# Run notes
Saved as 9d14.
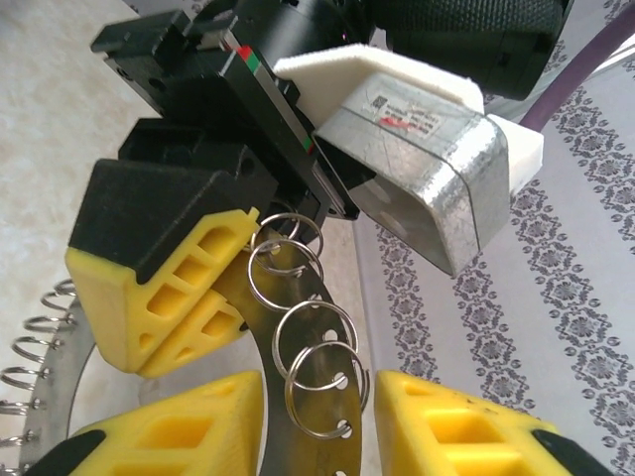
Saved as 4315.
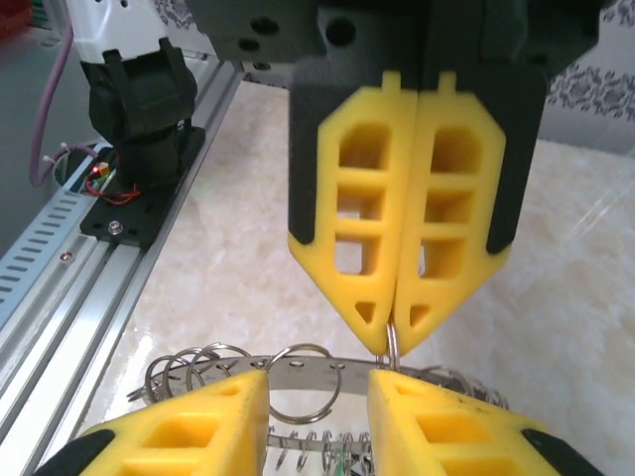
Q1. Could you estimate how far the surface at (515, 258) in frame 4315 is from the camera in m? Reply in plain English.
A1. 0.453 m from the camera.

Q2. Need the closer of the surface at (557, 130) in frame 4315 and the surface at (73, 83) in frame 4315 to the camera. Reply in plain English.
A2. The nearer one is the surface at (73, 83) in frame 4315.

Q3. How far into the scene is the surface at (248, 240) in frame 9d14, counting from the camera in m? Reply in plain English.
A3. About 0.123 m.

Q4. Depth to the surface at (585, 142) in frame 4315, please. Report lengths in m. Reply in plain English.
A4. I'd say 0.707 m.

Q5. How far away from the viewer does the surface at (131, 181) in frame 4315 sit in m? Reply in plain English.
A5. It's about 0.413 m away.

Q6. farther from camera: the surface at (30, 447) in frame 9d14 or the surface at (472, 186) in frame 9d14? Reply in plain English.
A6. the surface at (30, 447) in frame 9d14

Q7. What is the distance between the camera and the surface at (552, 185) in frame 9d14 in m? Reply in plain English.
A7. The depth is 0.691 m.

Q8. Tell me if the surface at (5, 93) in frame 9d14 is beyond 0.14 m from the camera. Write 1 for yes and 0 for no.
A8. 1

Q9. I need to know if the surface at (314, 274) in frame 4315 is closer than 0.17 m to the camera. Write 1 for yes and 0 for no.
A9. 1

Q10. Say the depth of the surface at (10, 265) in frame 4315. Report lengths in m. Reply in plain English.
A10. Roughly 0.348 m.

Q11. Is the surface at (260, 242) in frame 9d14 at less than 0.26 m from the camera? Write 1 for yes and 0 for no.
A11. 1

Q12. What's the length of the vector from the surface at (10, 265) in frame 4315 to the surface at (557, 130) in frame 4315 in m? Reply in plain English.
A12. Roughly 0.820 m in a straight line.

